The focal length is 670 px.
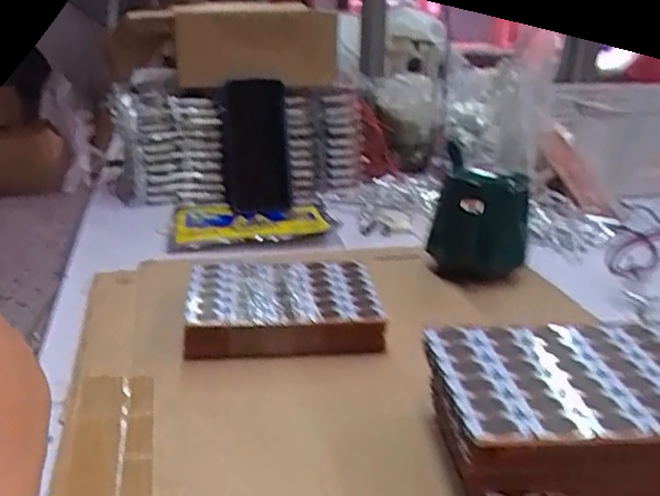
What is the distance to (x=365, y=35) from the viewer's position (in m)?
1.038

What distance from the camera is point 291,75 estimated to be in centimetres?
90.7

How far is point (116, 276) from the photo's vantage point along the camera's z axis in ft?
2.034

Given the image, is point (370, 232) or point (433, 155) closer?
point (370, 232)

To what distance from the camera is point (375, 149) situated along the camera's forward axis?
38.01 inches

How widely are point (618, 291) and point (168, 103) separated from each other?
566 mm

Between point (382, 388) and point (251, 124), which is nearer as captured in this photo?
point (382, 388)

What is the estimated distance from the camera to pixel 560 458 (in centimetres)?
31.4

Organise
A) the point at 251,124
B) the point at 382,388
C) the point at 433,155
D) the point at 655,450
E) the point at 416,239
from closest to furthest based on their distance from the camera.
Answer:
the point at 655,450
the point at 382,388
the point at 416,239
the point at 251,124
the point at 433,155

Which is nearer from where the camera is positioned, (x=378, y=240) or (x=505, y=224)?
(x=505, y=224)

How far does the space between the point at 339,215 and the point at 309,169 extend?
11.9 centimetres

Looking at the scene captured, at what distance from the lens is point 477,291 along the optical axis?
61.5 cm

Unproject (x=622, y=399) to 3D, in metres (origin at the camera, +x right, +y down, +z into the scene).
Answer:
(0.153, 0.079, 0.349)

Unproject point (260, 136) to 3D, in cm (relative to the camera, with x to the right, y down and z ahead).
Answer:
(-8.8, -14.1, 84.4)

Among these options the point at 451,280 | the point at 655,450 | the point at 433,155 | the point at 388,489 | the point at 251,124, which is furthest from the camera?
the point at 433,155

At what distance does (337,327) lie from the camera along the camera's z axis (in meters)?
0.492

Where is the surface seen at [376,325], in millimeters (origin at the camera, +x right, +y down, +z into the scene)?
(34, 57, 495)

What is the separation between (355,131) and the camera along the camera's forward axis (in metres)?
0.902

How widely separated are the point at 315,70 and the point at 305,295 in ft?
1.439

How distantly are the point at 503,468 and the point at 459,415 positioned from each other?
0.034m

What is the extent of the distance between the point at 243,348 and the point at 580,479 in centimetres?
24.9

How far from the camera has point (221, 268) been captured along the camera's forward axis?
1.875ft

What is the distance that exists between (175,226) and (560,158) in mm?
444
